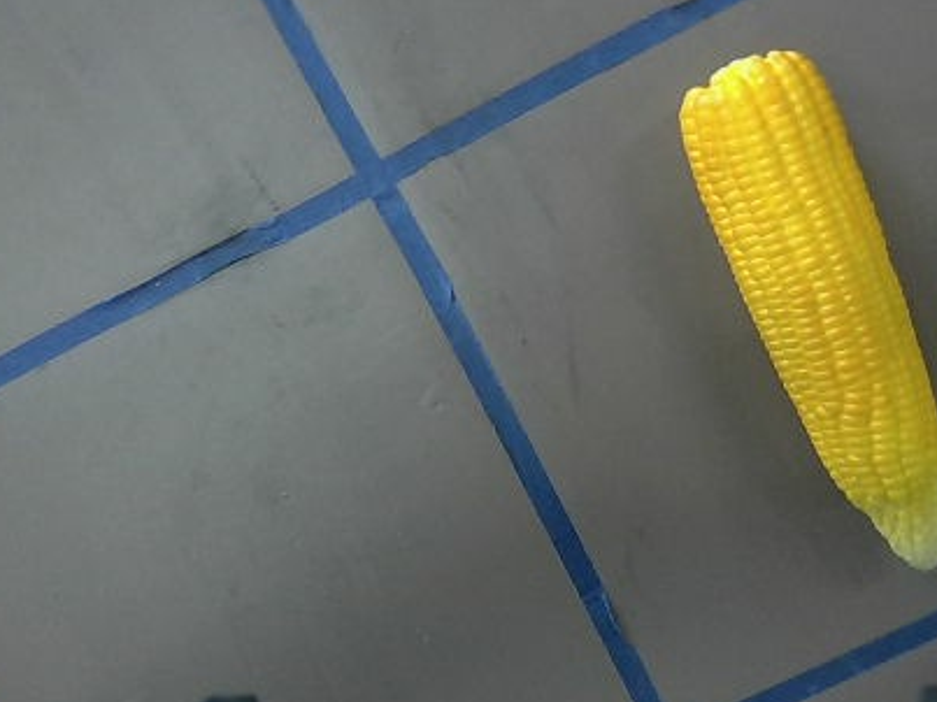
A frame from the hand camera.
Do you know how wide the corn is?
4.8 cm

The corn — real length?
18.6 cm

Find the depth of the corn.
34.5 cm

